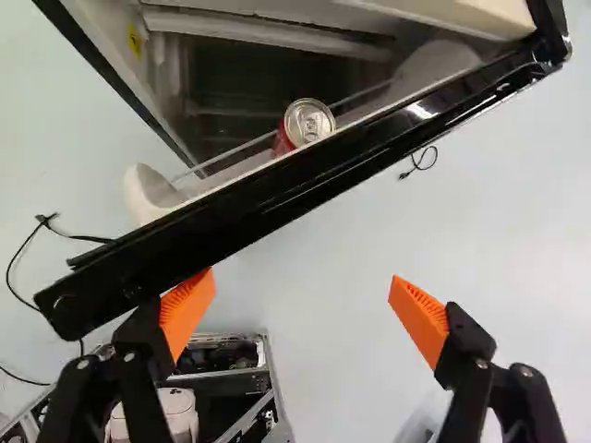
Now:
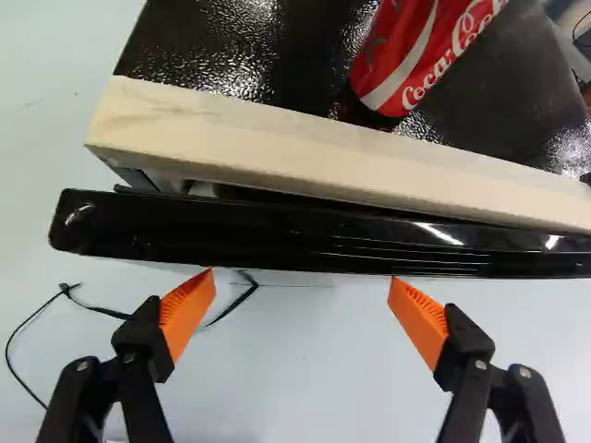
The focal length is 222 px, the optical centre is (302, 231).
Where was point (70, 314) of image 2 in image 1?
[54, 243]
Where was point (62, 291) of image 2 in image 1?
[41, 222]
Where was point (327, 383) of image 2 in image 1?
[312, 275]
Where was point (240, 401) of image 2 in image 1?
[238, 296]
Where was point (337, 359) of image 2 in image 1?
[319, 255]
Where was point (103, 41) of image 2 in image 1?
out of view
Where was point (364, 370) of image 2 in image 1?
[343, 262]
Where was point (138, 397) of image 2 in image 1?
on the gripper
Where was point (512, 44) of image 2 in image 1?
out of view
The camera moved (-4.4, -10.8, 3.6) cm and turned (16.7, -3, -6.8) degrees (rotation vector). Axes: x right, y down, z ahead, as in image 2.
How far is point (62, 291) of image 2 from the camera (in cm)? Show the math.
Same point in image 1: (41, 222)
Lens distortion: too large to triangulate
Estimated depth: about 69.9 cm
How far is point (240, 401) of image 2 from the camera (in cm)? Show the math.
Same point in image 1: (238, 296)
Lens distortion: small
Without the rotation = (238, 296) rotated by (-16.7, 3, 6.8) degrees = (230, 364)
Disparity in y = 364 - 401 = -37 px
Pixels from centre = 364 - 231 = 133 px
Depth = (focal length * move down - pixels from centre * move ahead) / disparity = (222 * (-10.8) - 133 * 3.6) / (-37) = (-2397.6 - 478.8) / (-37) = -2876.4 / (-37) = 77.7 cm
